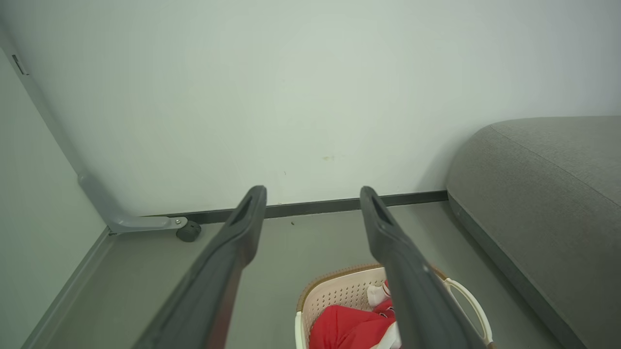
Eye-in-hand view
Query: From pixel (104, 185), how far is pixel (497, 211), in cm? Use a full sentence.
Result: The Euclidean distance from pixel (104, 185) to pixel (497, 211) measures 101.8 centimeters.
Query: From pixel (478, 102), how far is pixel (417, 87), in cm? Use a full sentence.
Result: The Euclidean distance from pixel (478, 102) to pixel (417, 87) measures 18.8 centimeters.
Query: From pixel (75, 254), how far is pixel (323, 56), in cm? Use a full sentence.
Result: The Euclidean distance from pixel (75, 254) to pixel (323, 56) measures 75.9 centimeters.
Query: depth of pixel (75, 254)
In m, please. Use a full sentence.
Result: In camera coordinates, pixel (75, 254) has a depth of 0.546 meters.
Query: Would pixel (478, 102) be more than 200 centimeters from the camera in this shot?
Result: No
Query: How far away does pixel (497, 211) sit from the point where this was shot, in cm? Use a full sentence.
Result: The distance from the camera to pixel (497, 211) is 53.7 centimeters.
